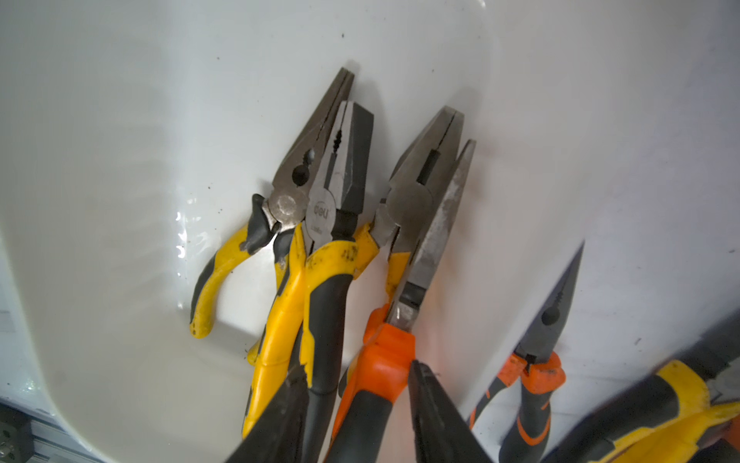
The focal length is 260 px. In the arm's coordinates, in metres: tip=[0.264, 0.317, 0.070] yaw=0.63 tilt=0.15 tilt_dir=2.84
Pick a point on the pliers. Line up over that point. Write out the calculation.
Pliers: at (533, 364)
Spot straight below the gripper: (360, 379)
Error right in the picture: about 0.091 m
Error up in the picture: about -0.030 m (measured parallel to the ground, though from here the point appears above the landing spot)
Picture right, in the arm's axes = (cos(yaw), sin(yaw)) = (cos(0.63), sin(0.63)) = (0.808, 0.589)
Picture up, in the arm's axes = (-sin(yaw), cos(yaw)) = (-0.589, 0.808)
Move = error right * picture right + error up * picture up = 0.091 * (0.808, 0.589) + (-0.030) * (-0.589, 0.808) = (0.091, 0.029) m
Goal = tip + move = (0.264, 0.317) + (0.091, 0.029) = (0.355, 0.346) m
Length of the move = sqrt(0.091^2 + 0.029^2) = 0.096 m
Already lined up (within 0.02 m)? 0.096 >= 0.02, so no
